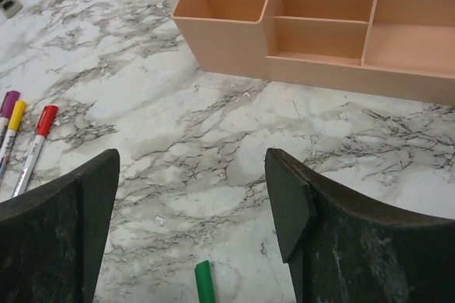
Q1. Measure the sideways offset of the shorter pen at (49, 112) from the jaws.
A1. Looks like 18.5 cm left.

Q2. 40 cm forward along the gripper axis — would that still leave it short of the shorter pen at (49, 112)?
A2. Nope.

